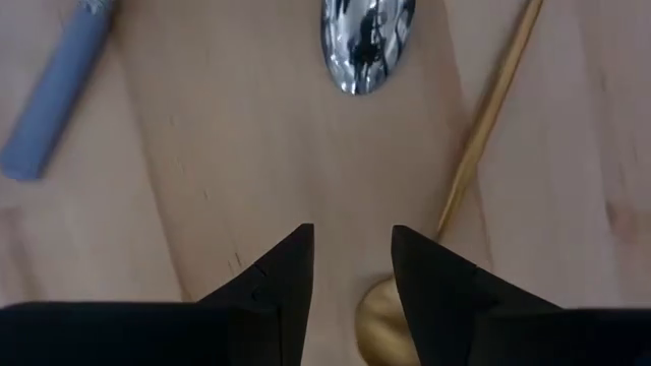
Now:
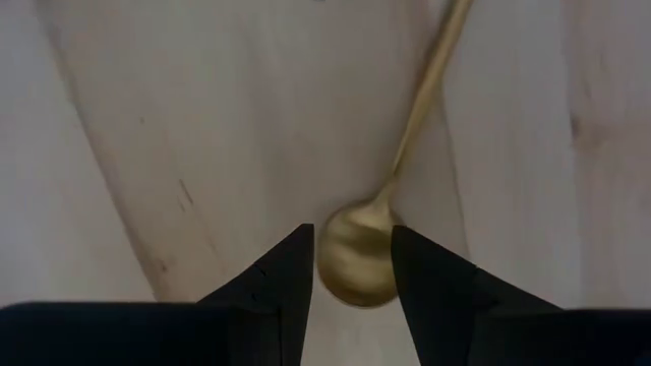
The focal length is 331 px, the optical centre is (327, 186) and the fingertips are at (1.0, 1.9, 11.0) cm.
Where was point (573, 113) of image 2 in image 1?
[608, 201]
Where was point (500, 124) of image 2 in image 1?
[535, 208]
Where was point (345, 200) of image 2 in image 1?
[381, 275]
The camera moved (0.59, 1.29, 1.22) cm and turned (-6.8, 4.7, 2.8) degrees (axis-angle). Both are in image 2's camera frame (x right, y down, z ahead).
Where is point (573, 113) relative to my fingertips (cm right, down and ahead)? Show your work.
Same point in image 1: (608, 201)
Lens distortion: small
Corrected for the turn = (608, 201) rotated by (6.8, -4.7, -2.8) degrees = (565, 150)
Shift in y = 150 - 113 = 37 px
Pixels from centre = 150 - 186 = -36 px
Depth = (focal length · move down - pixels from centre · move ahead) / shift = (331 · 1.29 - (-36) · 1.22) / 37 = (426.99 - (-43.92)) / 37 = 470.91 / 37 = 12.7 cm
Right of the camera ≈ 9.6 cm
Down from the camera ≈ -2.8 cm
Offset = (right, down, depth) - fingertips = (9.6, -2.8, 12.7) - (1.0, 1.9, 11.0) = (8.6, -4.7, 1.7) cm
Between the fingers? no
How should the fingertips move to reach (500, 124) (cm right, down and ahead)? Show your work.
Same point in image 1: (535, 208)
Lens distortion: small
Corrected for the turn = (535, 208) rotated by (6.8, -4.7, -2.8) degrees = (499, 159)
Shift in y = 159 - 124 = 35 px
Pixels from centre = 159 - 186 = -27 px
Depth = (focal length · move down - pixels from centre · move ahead) / shift = (331 · 1.29 - (-27) · 1.22) / 35 = (426.99 - (-32.94)) / 35 = 459.93 / 35 = 13.1 cm
Right of the camera = (x - centre x) · depth / focal length = (500 - 327) · 13.1 / 331 = 6.8 cm
Down from the camera = (y - centre y) · depth / focal length = (124 - 186) · 13.1 / 331 = -2.5 cm
Offset = (right, down, depth) - fingertips = (6.8, -2.5, 13.1) - (1.0, 1.9, 11.0) = (5.8, -4.4, 2.1) cm
Between the fingers? no
